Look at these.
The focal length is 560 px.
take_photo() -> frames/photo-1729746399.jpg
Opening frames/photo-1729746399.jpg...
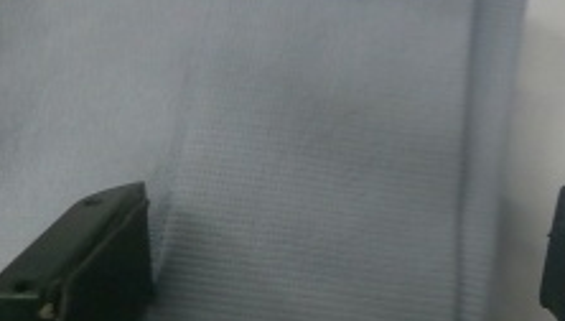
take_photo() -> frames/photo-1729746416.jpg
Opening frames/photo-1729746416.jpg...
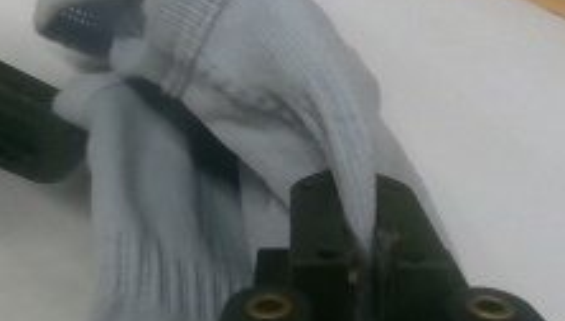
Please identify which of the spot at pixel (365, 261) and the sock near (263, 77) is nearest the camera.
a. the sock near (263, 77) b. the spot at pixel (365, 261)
b
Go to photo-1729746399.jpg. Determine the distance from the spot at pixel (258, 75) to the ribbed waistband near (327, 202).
1.1 inches
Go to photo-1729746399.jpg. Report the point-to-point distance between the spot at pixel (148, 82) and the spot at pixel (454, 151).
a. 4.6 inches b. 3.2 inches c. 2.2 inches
c
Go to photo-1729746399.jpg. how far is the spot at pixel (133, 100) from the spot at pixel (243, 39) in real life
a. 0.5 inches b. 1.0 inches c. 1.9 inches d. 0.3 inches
b
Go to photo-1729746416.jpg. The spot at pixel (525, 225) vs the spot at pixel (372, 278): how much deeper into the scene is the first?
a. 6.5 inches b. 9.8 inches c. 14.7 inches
a
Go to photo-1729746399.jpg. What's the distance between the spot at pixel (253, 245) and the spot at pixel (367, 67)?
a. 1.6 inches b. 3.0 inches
a
